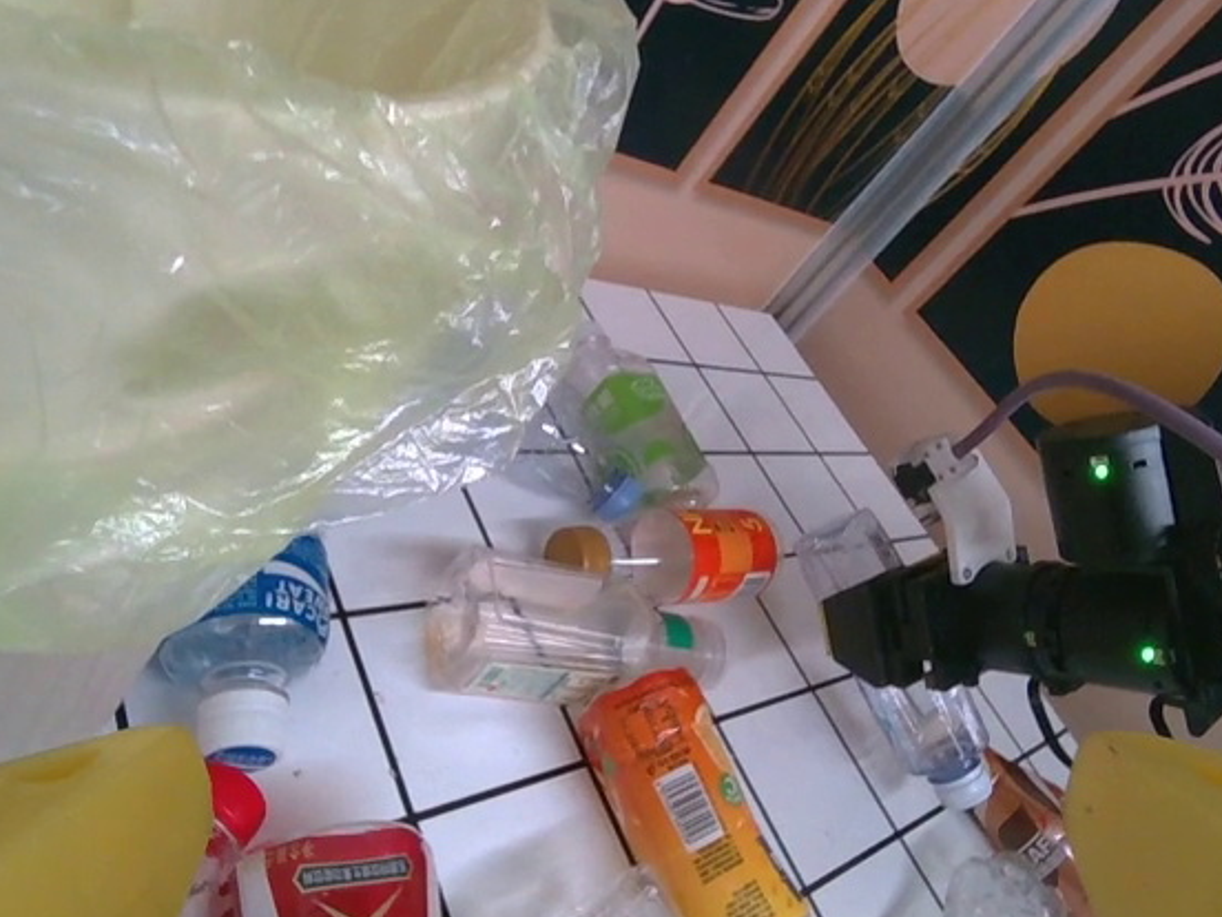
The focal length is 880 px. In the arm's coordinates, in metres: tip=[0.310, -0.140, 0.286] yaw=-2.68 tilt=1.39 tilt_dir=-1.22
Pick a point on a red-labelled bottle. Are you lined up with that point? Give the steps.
Red-labelled bottle: at (330, 902)
Spot straight below the gripper: below the image
Offset right in the image ≈ 0.026 m
Offset up in the image ≈ 0.071 m
Image right, in the arm's axes = (cos(yaw), sin(yaw)) = (cos(-2.68), sin(-2.68)) = (-0.895, -0.445)
Image up, in the arm's axes = (-sin(yaw), cos(yaw)) = (0.445, -0.895)
Move = offset right × image right + offset up × image up = 0.026 × (-0.895, -0.445) + 0.071 × (0.445, -0.895) = (0.008, -0.075) m
New position = tip + move = (0.310, -0.140) + (0.008, -0.075) = (0.318, -0.215) m
Length of the move = √(0.008² + (-0.075)²) = 0.075 m
Lined up (within 0.02 m)? 0.075 ≥ 0.02, so no
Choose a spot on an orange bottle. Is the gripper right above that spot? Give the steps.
Orange bottle: at (685, 800)
Spot straight below the gripper: below the image
Offset right in the image ≈ 0.171 m
Offset up in the image ≈ 0.154 m
Image right, in the arm's axes = (cos(yaw), sin(yaw)) = (cos(-2.68), sin(-2.68)) = (-0.895, -0.445)
Image up, in the arm's axes = (-sin(yaw), cos(yaw)) = (0.445, -0.895)
Move = offset right × image right + offset up × image up = 0.171 × (-0.895, -0.445) + 0.154 × (0.445, -0.895) = (-0.085, -0.214) m
New position = tip + move = (0.310, -0.140) + (-0.085, -0.214) = (0.225, -0.354) m
Length of the move = √((-0.085)² + (-0.214)²) = 0.230 m
Lined up (within 0.02 m)? 0.230 ≥ 0.02, so no
